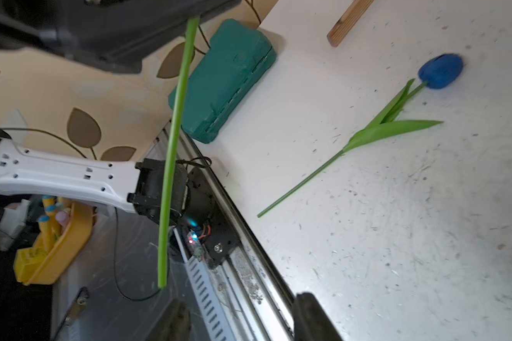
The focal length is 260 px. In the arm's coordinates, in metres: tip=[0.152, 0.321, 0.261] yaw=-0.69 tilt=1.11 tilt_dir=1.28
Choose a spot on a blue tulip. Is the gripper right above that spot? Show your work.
Blue tulip: pixel (439, 71)
Where the gripper would land: (389, 320)
Gap right in the picture ≈ 0.119 m
Gap up in the picture ≈ 0.234 m
Picture right, in the arm's axes = (cos(yaw), sin(yaw)) = (cos(-0.69), sin(-0.69)) = (0.771, -0.637)
Picture up, in the arm's axes = (-sin(yaw), cos(yaw)) = (0.637, 0.771)
Move = gap right × picture right + gap up × picture up = 0.119 × (0.771, -0.637) + 0.234 × (0.637, 0.771) = (0.241, 0.105) m
Target = tip + move = (0.152, 0.321) + (0.241, 0.105) = (0.393, 0.426) m
Distance to move = √(0.241² + 0.105²) = 0.263 m
Lined up (within 0.02 m)? 0.263 ≥ 0.02, so no
